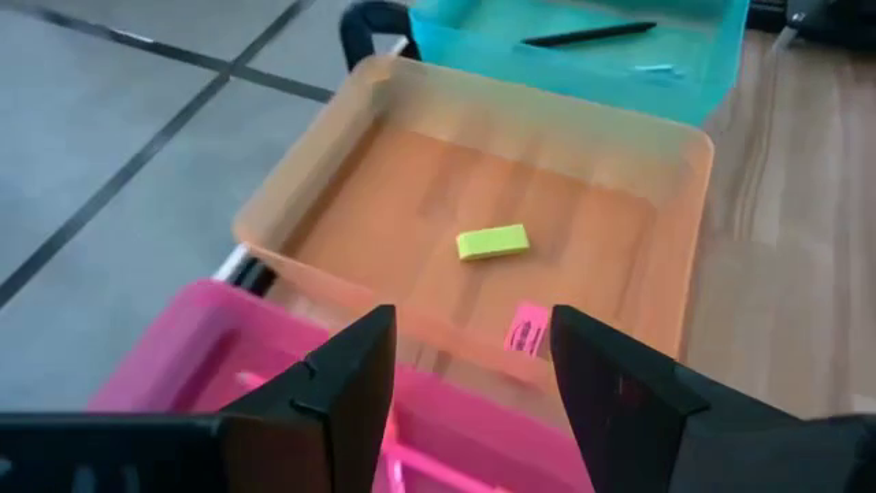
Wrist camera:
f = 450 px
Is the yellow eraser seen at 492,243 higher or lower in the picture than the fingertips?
higher

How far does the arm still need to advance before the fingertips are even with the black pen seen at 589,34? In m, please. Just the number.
0.373

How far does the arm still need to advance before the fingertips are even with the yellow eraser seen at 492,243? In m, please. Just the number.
0.197

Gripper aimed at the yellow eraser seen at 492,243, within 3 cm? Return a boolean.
false

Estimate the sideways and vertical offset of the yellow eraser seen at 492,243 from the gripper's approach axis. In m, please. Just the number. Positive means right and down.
0.025, 0.045

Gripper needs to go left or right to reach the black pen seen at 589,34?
right

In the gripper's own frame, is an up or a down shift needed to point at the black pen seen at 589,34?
up

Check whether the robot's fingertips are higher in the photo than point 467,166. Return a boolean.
false

